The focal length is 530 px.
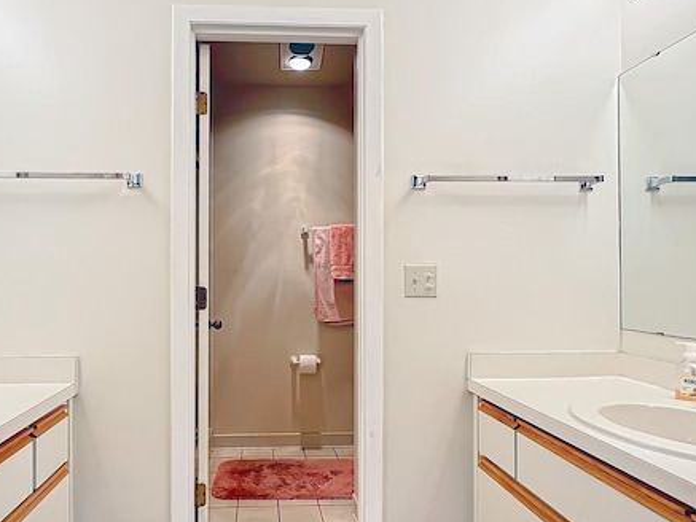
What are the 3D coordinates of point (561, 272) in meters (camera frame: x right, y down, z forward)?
(0.72, 0.04, 1.95)

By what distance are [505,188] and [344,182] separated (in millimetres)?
1642

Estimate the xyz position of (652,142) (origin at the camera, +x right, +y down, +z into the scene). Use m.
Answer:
(0.95, -0.37, 1.84)

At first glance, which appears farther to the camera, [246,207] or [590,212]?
[246,207]

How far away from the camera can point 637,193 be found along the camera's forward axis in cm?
189

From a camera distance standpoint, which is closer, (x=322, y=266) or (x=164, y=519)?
(x=164, y=519)

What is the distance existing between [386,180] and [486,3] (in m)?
0.70

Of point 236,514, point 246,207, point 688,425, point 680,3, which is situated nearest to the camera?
point 688,425

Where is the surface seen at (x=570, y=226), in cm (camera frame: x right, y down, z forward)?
(76, -12, 195)

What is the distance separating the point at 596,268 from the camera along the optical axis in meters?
1.96

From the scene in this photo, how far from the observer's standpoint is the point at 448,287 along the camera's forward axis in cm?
188

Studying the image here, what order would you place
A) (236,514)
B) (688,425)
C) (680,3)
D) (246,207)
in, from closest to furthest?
(688,425) → (680,3) → (236,514) → (246,207)

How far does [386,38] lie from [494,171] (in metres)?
0.58

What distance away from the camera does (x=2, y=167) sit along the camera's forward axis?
163 centimetres

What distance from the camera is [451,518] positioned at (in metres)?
1.87

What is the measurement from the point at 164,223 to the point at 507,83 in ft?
4.13

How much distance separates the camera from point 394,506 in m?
1.83

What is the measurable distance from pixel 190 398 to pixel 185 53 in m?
1.14

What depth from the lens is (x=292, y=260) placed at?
132 inches

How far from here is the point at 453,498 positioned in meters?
1.87

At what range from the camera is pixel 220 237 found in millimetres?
3281

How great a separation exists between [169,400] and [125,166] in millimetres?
789

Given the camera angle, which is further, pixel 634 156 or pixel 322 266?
pixel 322 266
